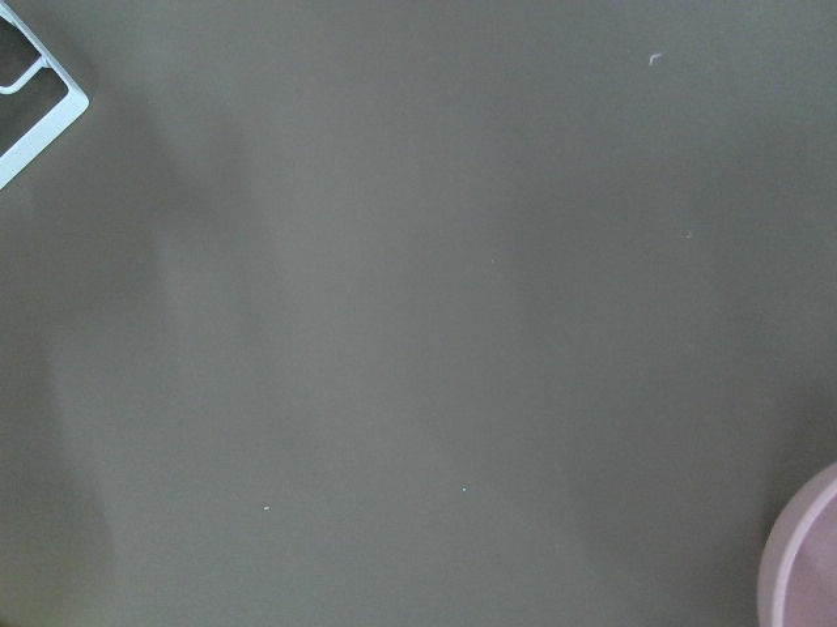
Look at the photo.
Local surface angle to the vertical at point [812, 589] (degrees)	77°
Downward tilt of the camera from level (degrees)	81°
